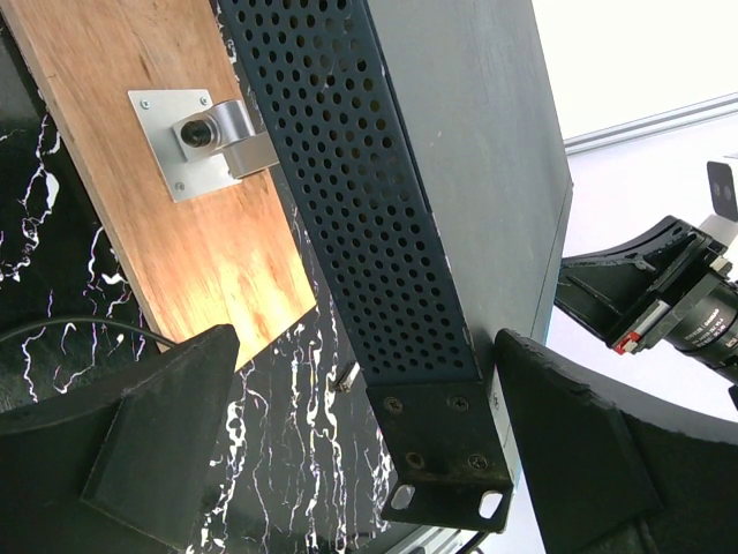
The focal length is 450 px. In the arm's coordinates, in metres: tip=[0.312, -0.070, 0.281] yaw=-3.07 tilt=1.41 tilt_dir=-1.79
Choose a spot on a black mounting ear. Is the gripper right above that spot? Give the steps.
Black mounting ear: at (445, 444)
Spot straight below the gripper: (364, 339)
Offset right in the image ≈ 0.028 m
Offset up in the image ≈ -0.033 m
Image right, in the arm's axes = (cos(yaw), sin(yaw)) = (cos(-3.07), sin(-3.07)) = (-0.997, -0.072)
Image up, in the arm's axes = (-sin(yaw), cos(yaw)) = (0.072, -0.997)
Move = offset right × image right + offset up × image up = 0.028 × (-0.997, -0.072) + (-0.033) × (0.072, -0.997) = (-0.030, 0.031) m
Goal = tip + move = (0.312, -0.070) + (-0.030, 0.031) = (0.282, -0.039) m
Length of the move = √((-0.030)² + 0.031²) = 0.043 m
Lined up (within 0.02 m)? 0.043 ≥ 0.02, so no
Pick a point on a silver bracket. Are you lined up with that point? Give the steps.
Silver bracket: at (196, 140)
Spot straight below the gripper: (364, 339)
Offset right in the image ≈ 0.083 m (measured in the arm's xy plane; from this camera angle, the point appears left of the landing spot)
Offset up in the image ≈ 0.230 m
Image right, in the arm's axes = (cos(yaw), sin(yaw)) = (cos(-3.07), sin(-3.07)) = (-0.997, -0.072)
Image up, in the arm's axes = (-sin(yaw), cos(yaw)) = (0.072, -0.997)
Move = offset right × image right + offset up × image up = 0.083 × (-0.997, -0.072) + 0.230 × (0.072, -0.997) = (-0.066, -0.235) m
Goal = tip + move = (0.312, -0.070) + (-0.066, -0.235) = (0.246, -0.305) m
Length of the move = √((-0.066)² + (-0.235)²) = 0.244 m
Lined up (within 0.02 m)? 0.244 ≥ 0.02, so no
